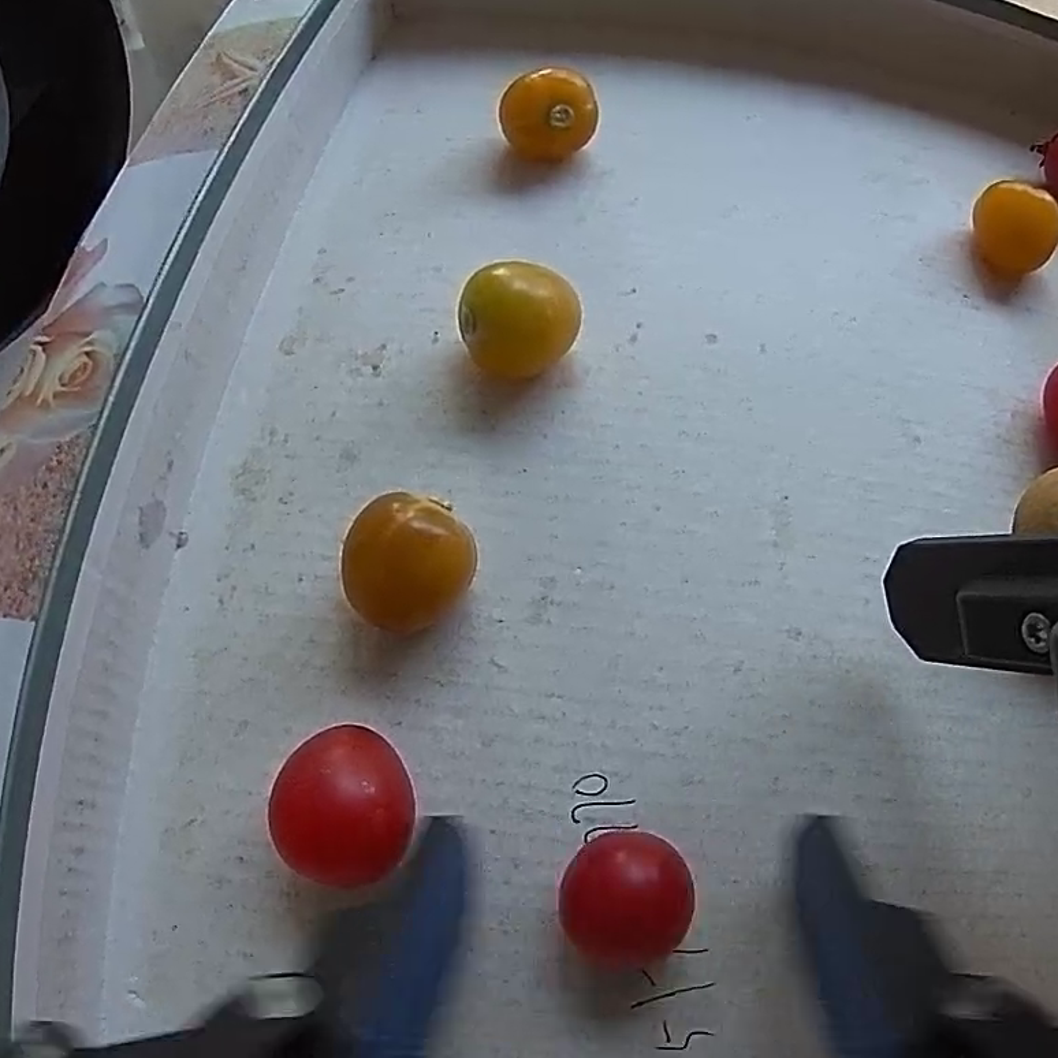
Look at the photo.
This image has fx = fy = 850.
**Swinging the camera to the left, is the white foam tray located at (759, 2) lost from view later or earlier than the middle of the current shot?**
Earlier

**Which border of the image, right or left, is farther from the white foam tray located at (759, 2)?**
Left

